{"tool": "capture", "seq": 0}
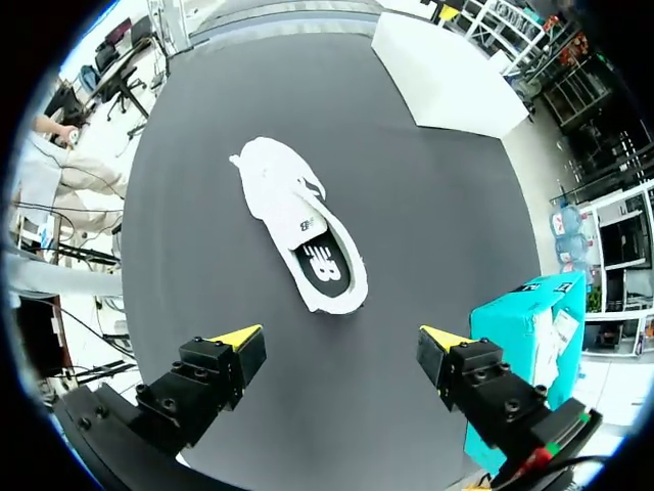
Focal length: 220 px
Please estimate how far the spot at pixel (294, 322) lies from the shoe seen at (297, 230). Around 14.6 cm.
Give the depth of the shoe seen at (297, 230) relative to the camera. Around 24.0 cm.
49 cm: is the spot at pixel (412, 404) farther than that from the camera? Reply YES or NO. NO.
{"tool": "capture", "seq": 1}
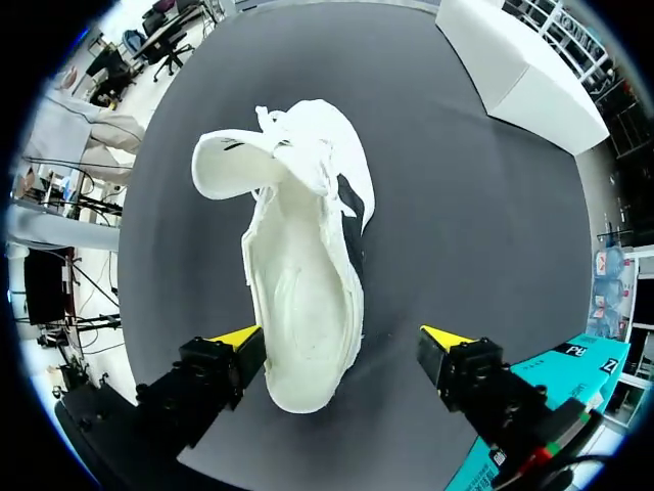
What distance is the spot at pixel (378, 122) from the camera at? Around 24.1 cm.
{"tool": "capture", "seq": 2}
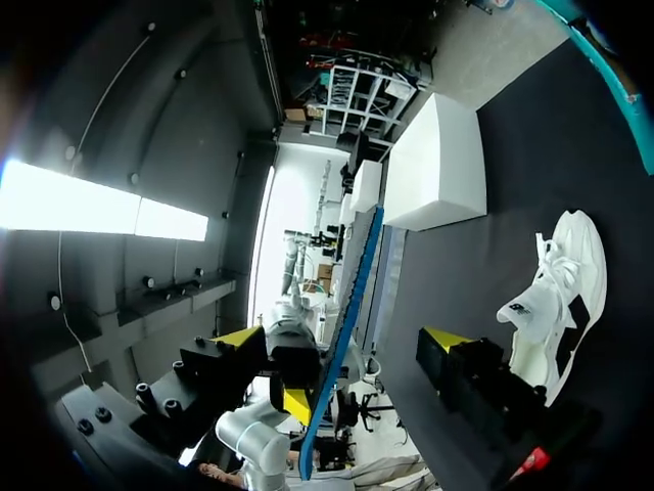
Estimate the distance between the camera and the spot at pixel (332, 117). Around 412.9 cm.
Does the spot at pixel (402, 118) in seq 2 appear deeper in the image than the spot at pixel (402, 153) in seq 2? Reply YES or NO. YES.
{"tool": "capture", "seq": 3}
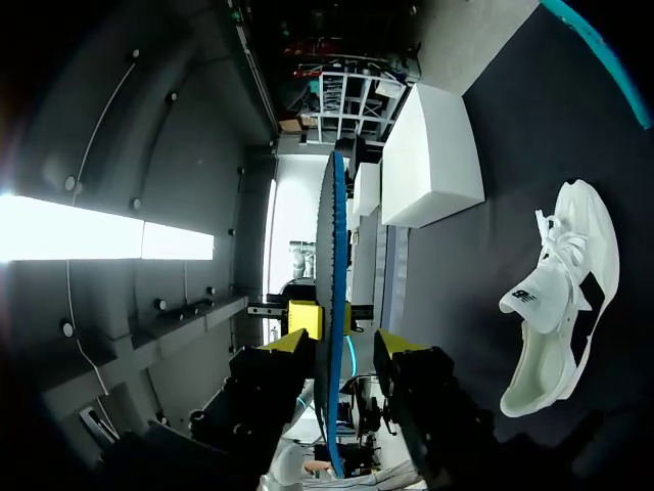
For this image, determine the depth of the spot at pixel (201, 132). Around 263.3 cm.
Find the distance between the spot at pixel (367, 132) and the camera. Around 438.2 cm.
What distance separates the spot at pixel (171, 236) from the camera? Around 144.3 cm.
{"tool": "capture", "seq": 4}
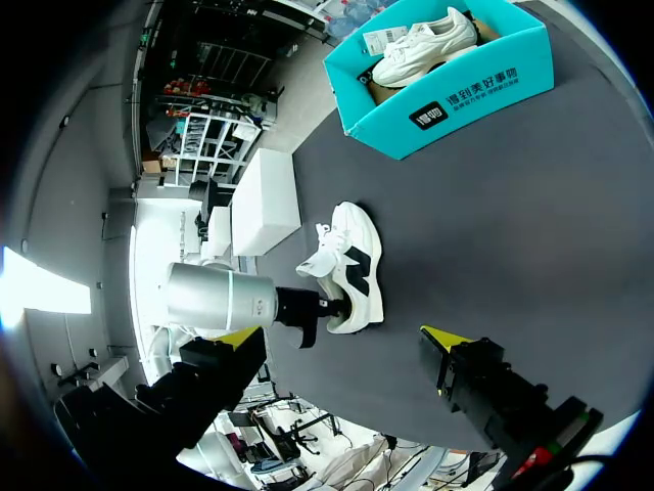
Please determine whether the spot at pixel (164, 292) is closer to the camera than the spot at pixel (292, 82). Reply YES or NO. YES.
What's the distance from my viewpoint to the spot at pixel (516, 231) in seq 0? Around 39.2 cm.
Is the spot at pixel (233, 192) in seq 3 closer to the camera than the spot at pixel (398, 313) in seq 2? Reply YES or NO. NO.
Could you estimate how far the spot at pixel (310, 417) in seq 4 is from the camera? Around 217.1 cm.
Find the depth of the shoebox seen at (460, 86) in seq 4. Around 20.9 cm.
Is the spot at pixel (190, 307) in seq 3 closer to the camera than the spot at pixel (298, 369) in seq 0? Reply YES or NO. NO.
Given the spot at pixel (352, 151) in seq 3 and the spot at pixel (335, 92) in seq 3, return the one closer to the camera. The spot at pixel (335, 92) in seq 3.
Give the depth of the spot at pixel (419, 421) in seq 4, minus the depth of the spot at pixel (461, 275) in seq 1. 14.0 cm.
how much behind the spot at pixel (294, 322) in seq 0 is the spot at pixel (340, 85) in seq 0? Around 8.0 cm.
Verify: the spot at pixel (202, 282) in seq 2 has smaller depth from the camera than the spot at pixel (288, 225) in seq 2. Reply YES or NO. YES.
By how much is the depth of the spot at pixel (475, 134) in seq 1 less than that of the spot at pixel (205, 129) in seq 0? 9.1 cm.
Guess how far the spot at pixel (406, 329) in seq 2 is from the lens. Around 72.2 cm.
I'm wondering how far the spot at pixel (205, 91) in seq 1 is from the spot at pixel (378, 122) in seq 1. Around 33.7 cm.
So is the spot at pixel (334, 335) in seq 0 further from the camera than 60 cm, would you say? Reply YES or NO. NO.
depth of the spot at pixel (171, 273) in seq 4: Around 23.5 cm.
